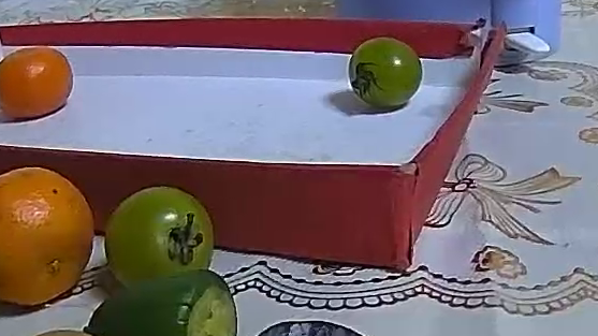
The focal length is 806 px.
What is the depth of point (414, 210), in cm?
25.5
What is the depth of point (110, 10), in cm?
67.8
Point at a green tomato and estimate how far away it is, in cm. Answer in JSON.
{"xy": [159, 236], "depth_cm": 23.6}
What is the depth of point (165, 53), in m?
0.46
